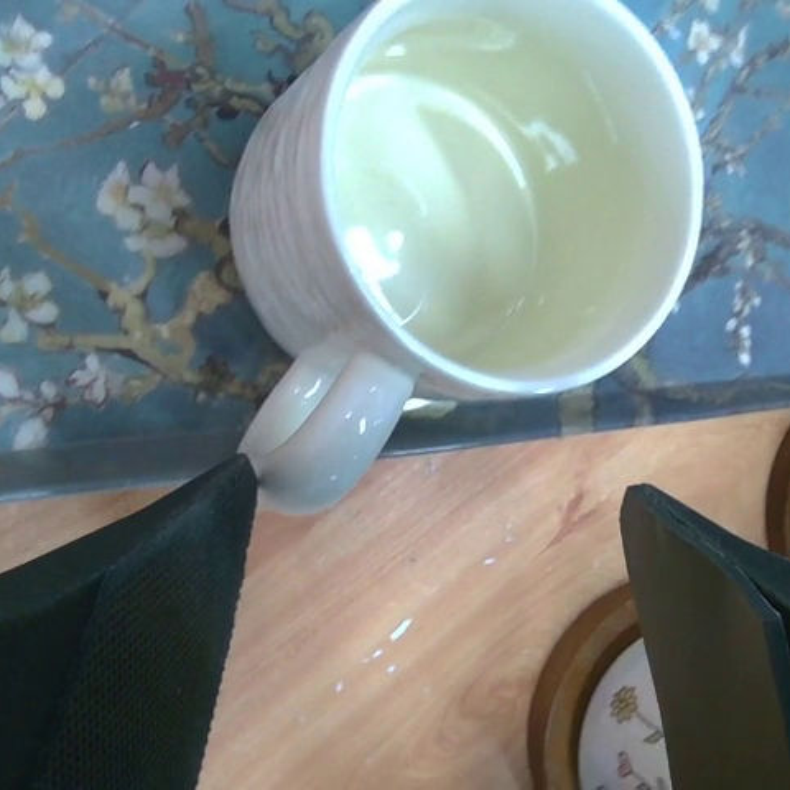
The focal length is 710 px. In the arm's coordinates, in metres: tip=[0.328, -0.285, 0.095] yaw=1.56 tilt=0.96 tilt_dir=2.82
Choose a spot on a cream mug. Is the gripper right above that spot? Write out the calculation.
Cream mug: pixel (469, 196)
Going straight down, the gripper lands at: (342, 464)
Gap right in the picture ≈ 0.025 m
Gap up in the picture ≈ 0.078 m
Picture right, in the arm's axes = (cos(yaw), sin(yaw)) = (cos(1.56), sin(1.56)) = (0.011, 1.000)
Picture up, in the arm's axes = (-sin(yaw), cos(yaw)) = (-1.000, 0.011)
Move = gap right × picture right + gap up × picture up = 0.025 × (0.011, 1.000) + 0.078 × (-1.000, 0.011) = (-0.078, 0.026) m
Target = tip + move = (0.328, -0.285) + (-0.078, 0.026) = (0.250, -0.259) m
Distance to move = √((-0.078)² + 0.026²) = 0.082 m
Lined up (within 0.02 m)? 0.082 ≥ 0.02, so no
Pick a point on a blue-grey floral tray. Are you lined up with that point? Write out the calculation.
Blue-grey floral tray: pixel (4, 346)
Going straight down, the gripper lands at: (342, 464)
Gap right in the picture ≈ -0.093 m
Gap up in the picture ≈ 0.031 m
Picture right, in the arm's axes = (cos(yaw), sin(yaw)) = (cos(1.56), sin(1.56)) = (0.011, 1.000)
Picture up, in the arm's axes = (-sin(yaw), cos(yaw)) = (-1.000, 0.011)
Move = gap right × picture right + gap up × picture up = -0.093 × (0.011, 1.000) + 0.031 × (-1.000, 0.011) = (-0.032, -0.093) m
Target = tip + move = (0.328, -0.285) + (-0.032, -0.093) = (0.296, -0.378) m
Distance to move = √((-0.032)² + (-0.093)²) = 0.098 m
Lined up (within 0.02 m)? 0.098 ≥ 0.02, so no
